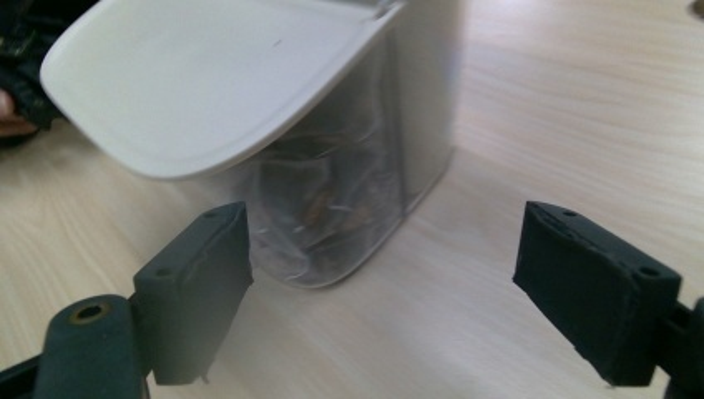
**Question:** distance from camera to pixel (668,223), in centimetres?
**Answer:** 18.2 cm

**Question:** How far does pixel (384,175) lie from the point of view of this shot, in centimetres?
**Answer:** 16.5 cm

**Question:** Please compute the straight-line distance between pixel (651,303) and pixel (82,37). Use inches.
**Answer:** 8.9 in

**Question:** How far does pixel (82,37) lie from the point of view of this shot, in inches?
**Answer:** 6.6 in

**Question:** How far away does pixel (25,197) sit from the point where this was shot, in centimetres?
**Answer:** 29.2 cm

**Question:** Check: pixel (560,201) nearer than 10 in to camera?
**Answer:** yes

